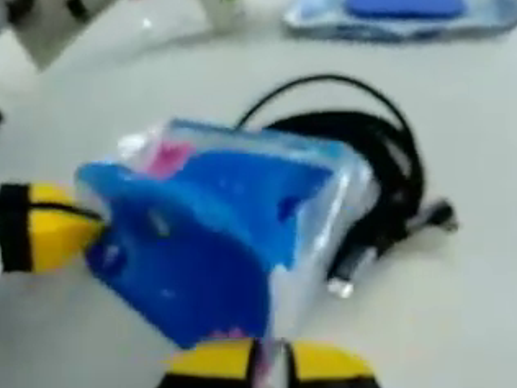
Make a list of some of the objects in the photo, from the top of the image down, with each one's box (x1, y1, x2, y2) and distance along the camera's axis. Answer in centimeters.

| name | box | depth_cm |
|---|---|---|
| black cable | [236, 74, 458, 293] | 14.1 |
| blue wet wipe pack | [77, 121, 375, 349] | 13.7 |

